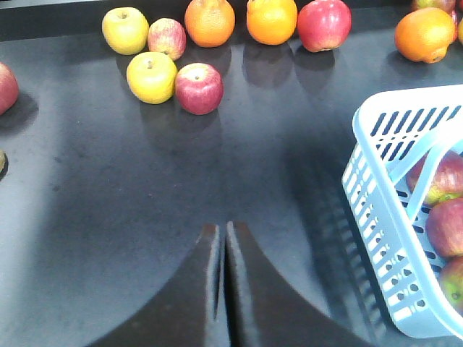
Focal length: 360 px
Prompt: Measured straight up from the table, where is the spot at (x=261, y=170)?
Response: 0.0 inches.

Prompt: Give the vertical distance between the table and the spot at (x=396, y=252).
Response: 3.5 inches.

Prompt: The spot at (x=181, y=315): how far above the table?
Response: 14.9 inches.

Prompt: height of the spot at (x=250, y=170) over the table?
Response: 0.0 inches.

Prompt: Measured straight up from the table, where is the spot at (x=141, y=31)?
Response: 1.9 inches.

